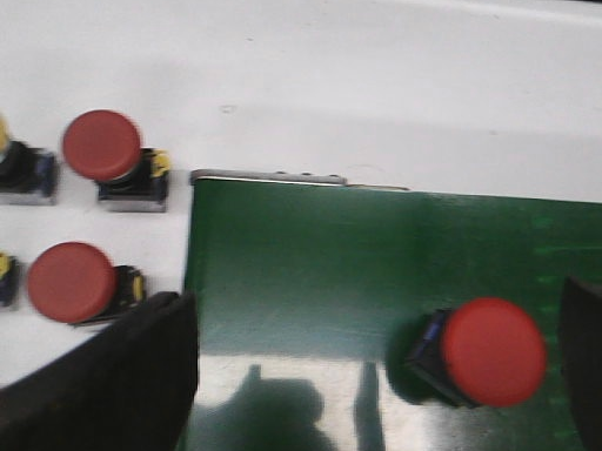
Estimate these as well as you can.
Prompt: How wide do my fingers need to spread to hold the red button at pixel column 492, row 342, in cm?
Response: Around 3.6 cm

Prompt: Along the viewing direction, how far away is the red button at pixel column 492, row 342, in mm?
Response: Around 202 mm

